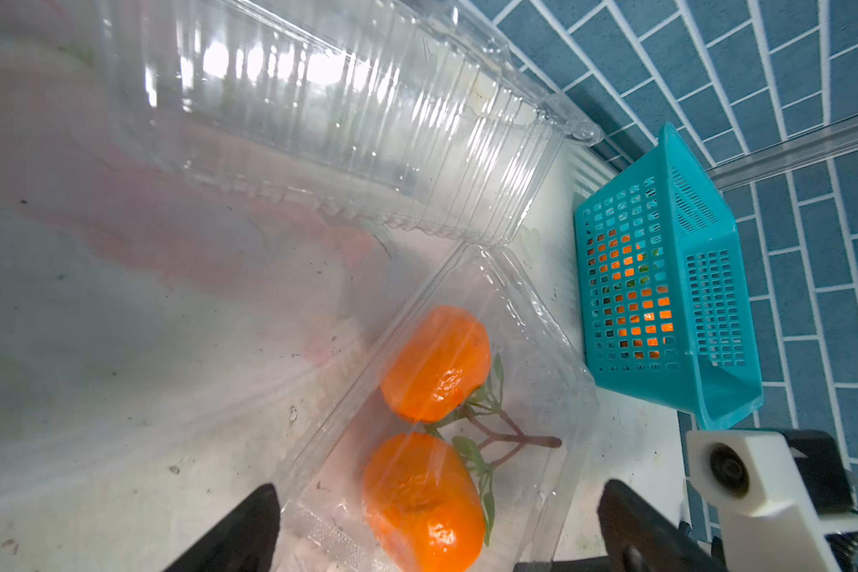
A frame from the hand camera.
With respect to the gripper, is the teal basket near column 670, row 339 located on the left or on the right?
right
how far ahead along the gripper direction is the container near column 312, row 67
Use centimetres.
about 15.9 centimetres
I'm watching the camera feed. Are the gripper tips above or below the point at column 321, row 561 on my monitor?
above
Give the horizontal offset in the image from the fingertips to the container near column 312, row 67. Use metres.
left 0.073 metres
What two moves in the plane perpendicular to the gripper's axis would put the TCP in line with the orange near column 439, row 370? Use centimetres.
left 0.1 centimetres / down 3.7 centimetres
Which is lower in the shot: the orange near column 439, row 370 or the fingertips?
the fingertips
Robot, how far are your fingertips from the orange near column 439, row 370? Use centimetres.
about 10.2 centimetres
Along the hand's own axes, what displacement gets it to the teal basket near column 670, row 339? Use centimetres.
right 19.6 centimetres / down 6.7 centimetres / forward 17.1 centimetres
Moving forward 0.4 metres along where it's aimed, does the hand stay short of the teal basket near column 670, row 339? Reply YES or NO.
NO
